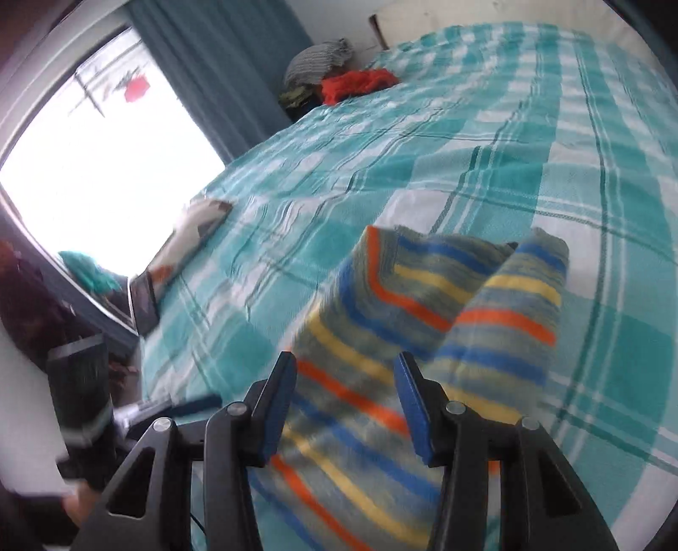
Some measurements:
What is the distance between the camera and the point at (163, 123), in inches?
52.2
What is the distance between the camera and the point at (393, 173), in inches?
12.8
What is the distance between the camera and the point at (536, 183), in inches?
7.8
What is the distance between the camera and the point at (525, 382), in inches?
4.4
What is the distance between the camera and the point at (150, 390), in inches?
12.0
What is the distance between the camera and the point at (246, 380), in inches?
9.4
